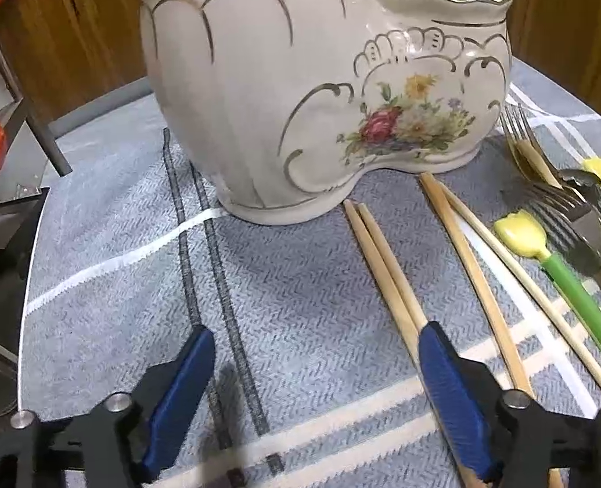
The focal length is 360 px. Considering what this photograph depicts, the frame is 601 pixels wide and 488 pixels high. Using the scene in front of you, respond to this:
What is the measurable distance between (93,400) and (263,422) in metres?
0.076

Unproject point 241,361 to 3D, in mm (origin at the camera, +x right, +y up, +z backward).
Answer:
(-23, -45, -130)

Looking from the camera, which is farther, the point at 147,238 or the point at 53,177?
the point at 53,177

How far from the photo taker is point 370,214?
0.532 feet

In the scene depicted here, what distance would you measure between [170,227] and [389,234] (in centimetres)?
11.0

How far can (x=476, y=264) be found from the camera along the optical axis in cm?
13.9

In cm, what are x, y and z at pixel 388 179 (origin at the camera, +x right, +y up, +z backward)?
(4.6, 3.4, -18.1)

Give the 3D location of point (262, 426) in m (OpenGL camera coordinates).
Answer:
(-0.014, -0.064, -0.114)

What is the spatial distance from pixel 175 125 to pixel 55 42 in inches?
60.20

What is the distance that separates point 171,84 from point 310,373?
11.4 centimetres

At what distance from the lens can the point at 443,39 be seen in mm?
116

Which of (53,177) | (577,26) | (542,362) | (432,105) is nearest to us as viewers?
(542,362)

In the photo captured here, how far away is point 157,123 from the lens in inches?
48.71

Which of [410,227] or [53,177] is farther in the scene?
[53,177]

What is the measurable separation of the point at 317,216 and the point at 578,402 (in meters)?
0.143

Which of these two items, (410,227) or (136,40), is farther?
(136,40)

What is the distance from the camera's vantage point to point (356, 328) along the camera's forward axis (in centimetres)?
13.3

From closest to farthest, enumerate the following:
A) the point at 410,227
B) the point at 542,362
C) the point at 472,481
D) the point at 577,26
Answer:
the point at 472,481 < the point at 542,362 < the point at 410,227 < the point at 577,26

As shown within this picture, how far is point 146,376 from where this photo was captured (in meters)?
0.082

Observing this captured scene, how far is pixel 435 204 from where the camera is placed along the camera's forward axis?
16.3 centimetres

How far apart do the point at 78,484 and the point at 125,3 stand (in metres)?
1.549

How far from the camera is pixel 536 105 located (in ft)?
0.683

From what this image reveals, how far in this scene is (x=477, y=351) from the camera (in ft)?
0.388
